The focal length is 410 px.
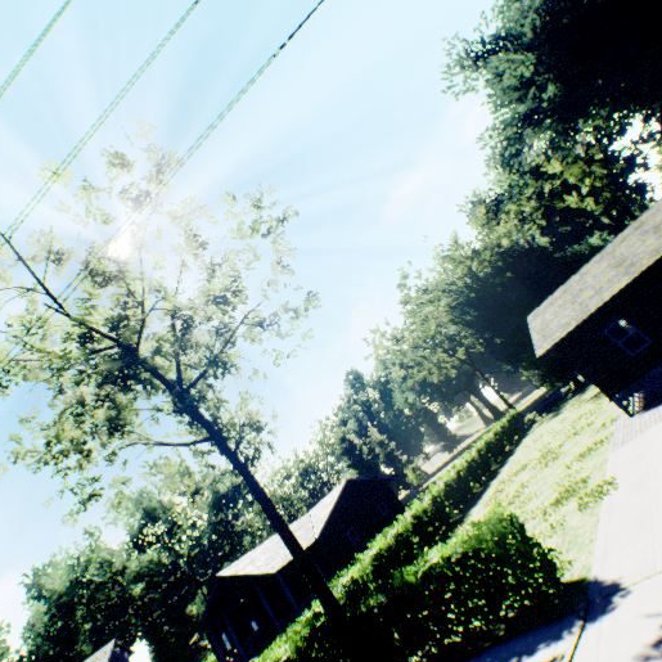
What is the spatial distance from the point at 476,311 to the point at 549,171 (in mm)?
16645

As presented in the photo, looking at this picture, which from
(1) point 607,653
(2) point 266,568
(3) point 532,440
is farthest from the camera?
(3) point 532,440

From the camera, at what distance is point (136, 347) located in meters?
17.6

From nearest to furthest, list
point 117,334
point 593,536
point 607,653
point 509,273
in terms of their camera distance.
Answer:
point 607,653, point 593,536, point 117,334, point 509,273

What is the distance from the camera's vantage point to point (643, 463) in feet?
45.8

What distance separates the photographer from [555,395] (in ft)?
150

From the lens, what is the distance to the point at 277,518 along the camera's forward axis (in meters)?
19.1

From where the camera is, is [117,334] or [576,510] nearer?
[576,510]

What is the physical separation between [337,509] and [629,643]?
28.3 metres

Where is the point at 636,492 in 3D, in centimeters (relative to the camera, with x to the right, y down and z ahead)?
(855, 450, 1234)

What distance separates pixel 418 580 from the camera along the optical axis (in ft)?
38.7

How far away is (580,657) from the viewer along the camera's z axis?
25.7 feet

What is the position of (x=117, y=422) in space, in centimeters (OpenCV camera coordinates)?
(-1115, 468, 2111)

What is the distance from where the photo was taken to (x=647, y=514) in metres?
10.8

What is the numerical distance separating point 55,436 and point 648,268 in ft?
89.9

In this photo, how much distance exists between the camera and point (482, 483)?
113ft

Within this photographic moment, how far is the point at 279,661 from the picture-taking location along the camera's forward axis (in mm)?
14714

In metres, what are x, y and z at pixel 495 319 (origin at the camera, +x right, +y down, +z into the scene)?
(18.11, -1.46, 46.79)

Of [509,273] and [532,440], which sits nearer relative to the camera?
[532,440]

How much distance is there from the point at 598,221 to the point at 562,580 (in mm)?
61116

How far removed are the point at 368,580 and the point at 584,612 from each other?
1540cm

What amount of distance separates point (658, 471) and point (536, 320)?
13.2 meters

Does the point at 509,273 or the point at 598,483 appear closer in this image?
the point at 598,483
